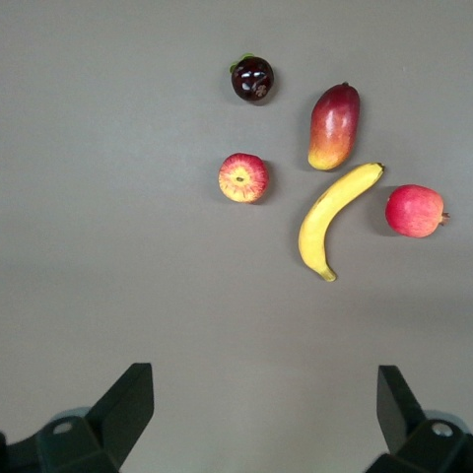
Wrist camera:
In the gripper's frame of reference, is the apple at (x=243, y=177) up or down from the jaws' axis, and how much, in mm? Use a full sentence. The gripper's vertical error to the apple at (x=243, y=177), expressed in its own frame, is 117 mm up.
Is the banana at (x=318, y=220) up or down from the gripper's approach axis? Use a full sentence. In the gripper's frame, pointing straight at the banana at (x=318, y=220) requires the gripper to move up.
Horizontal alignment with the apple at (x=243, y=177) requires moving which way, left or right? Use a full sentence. The lateral correction needed for the apple at (x=243, y=177) is to the left.
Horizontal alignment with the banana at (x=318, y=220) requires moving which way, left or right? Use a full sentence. The lateral correction needed for the banana at (x=318, y=220) is to the right.
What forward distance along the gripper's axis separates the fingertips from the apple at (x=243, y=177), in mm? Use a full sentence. Moving straight along its axis, the tool tip reaches the level of the apple at (x=243, y=177) after 382 mm.
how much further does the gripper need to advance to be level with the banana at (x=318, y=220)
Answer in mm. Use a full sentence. Moving straight along its axis, the tool tip reaches the level of the banana at (x=318, y=220) after 402 mm.
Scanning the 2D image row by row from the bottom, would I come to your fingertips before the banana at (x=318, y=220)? Yes.
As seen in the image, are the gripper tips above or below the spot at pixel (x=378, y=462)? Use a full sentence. In the image, the gripper tips are above the spot at pixel (x=378, y=462).
